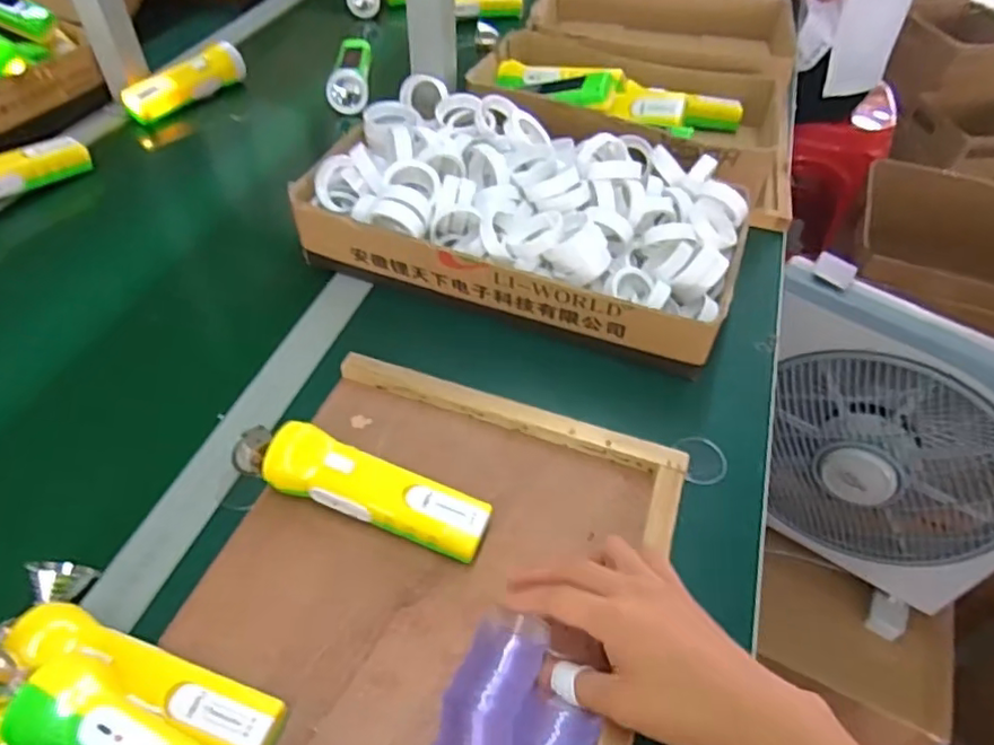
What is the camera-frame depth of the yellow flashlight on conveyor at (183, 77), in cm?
89.9
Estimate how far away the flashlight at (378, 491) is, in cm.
48.4
